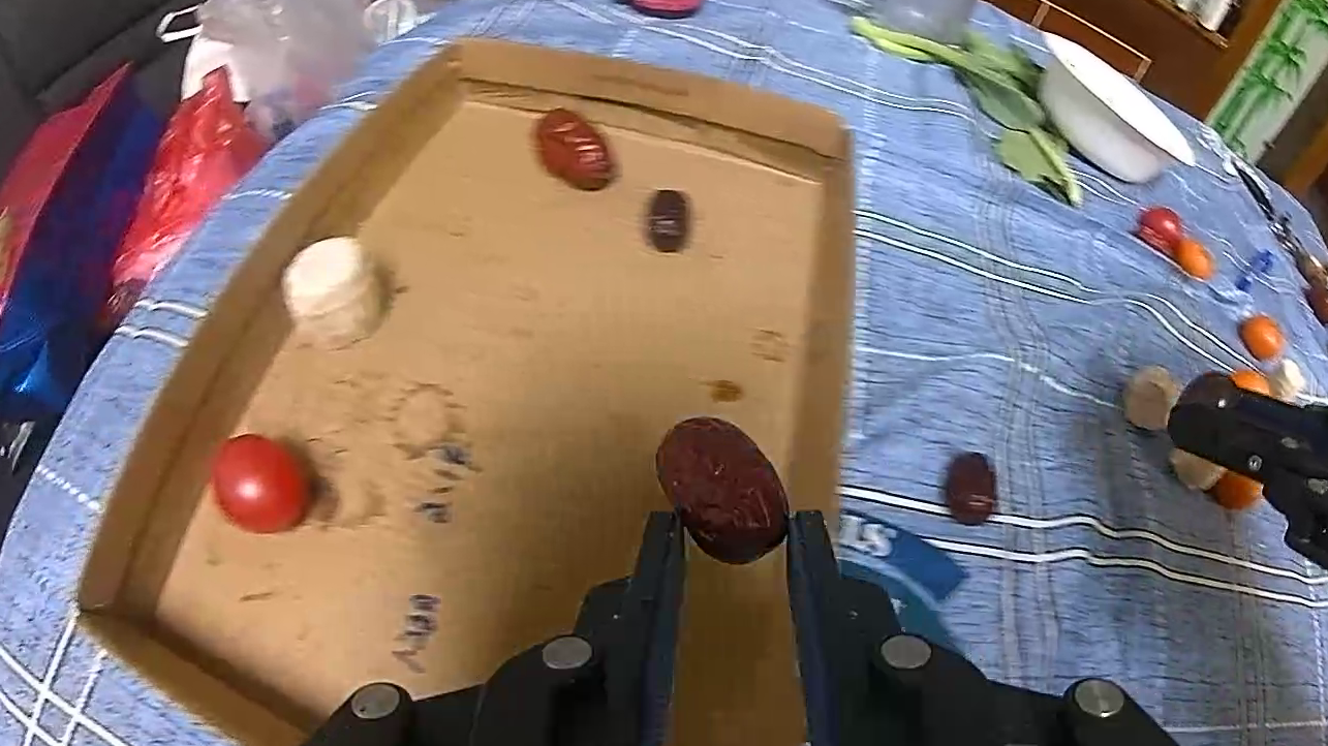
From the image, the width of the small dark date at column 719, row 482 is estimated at 21mm.
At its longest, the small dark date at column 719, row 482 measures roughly 30mm.
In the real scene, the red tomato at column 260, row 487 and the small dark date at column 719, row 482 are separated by 135mm, point to point.
